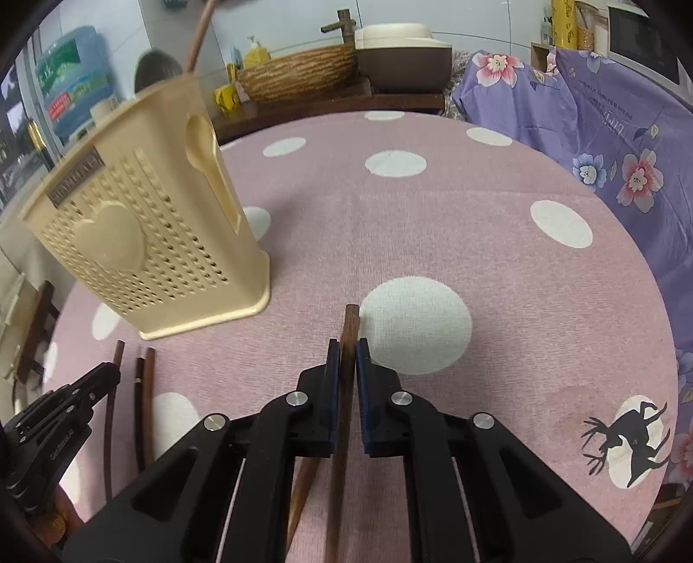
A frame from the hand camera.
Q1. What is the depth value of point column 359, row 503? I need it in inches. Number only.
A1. 3.8

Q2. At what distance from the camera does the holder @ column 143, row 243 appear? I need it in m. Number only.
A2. 0.114

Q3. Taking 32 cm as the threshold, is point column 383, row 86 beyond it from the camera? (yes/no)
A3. Yes.

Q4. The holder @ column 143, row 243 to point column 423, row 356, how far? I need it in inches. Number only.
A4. 6.7

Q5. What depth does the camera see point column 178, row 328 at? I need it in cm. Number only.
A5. 17.8

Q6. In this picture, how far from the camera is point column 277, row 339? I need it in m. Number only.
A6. 0.166

